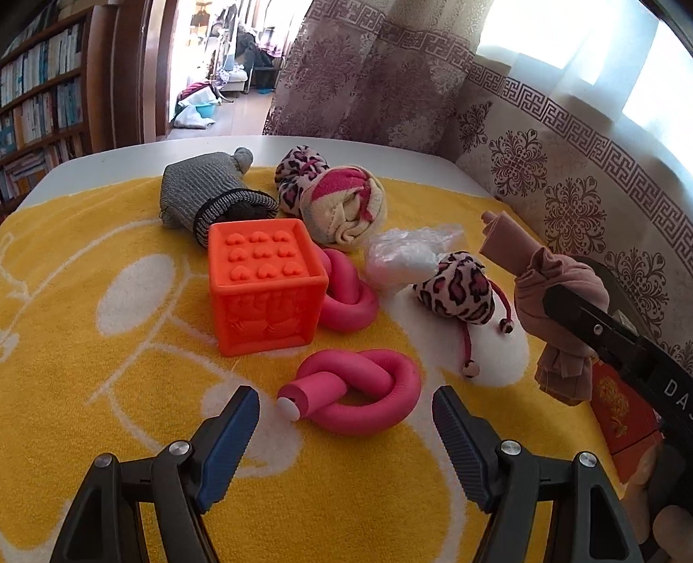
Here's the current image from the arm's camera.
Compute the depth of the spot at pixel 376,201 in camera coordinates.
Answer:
Around 20.6 cm.
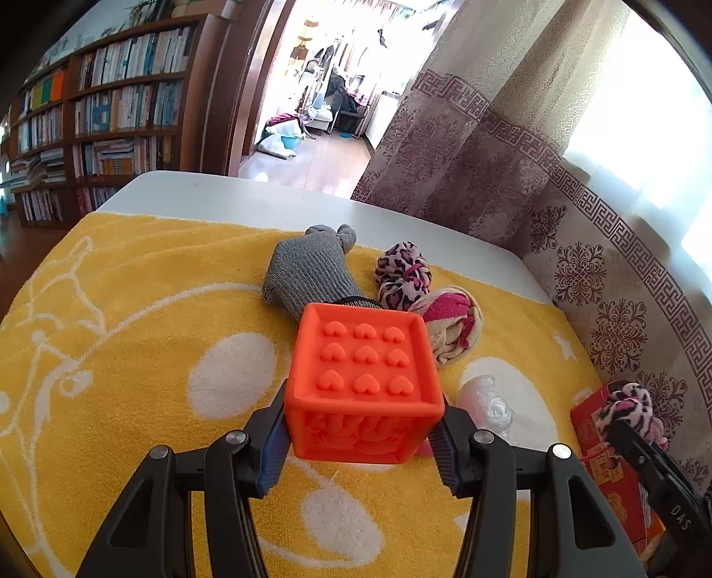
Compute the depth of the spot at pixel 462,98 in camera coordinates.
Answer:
Around 29.9 cm.
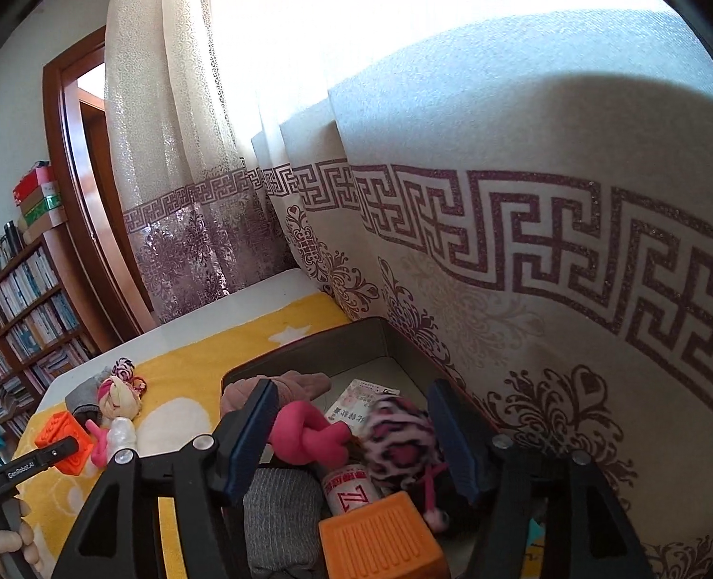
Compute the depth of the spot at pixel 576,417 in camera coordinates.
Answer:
Around 9.9 cm.
